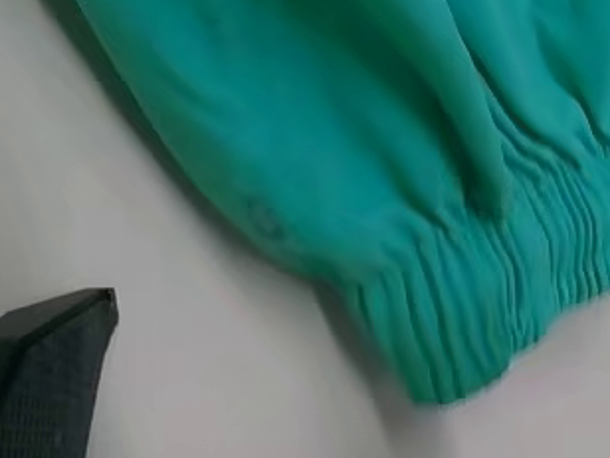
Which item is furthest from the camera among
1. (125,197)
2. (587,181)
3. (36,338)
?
(587,181)

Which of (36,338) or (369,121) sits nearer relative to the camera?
(36,338)

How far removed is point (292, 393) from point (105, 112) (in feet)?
0.168

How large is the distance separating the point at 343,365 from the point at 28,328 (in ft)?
0.208

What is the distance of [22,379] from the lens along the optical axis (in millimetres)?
72

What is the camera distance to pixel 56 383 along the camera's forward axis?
80mm

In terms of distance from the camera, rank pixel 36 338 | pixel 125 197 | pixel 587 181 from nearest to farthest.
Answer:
pixel 36 338, pixel 125 197, pixel 587 181

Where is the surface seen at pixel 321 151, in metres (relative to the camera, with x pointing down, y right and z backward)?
(-0.012, 0.002, -0.118)

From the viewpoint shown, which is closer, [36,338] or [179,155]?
[36,338]

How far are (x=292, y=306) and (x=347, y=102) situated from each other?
33mm

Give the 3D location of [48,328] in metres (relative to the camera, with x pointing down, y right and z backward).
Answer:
(0.010, -0.026, -0.080)

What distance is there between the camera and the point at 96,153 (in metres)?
0.107

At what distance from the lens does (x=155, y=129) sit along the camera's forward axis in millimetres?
111

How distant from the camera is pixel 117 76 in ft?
0.359

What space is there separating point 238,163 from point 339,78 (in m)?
0.019

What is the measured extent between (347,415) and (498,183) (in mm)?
47

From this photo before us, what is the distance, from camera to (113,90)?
110 millimetres

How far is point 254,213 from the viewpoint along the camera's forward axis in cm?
11.7

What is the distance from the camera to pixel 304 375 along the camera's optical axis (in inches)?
4.91

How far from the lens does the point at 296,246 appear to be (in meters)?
0.120

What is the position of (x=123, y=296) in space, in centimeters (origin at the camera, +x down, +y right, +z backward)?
(0.9, -2.5, -10.6)

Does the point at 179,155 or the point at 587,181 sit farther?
the point at 587,181
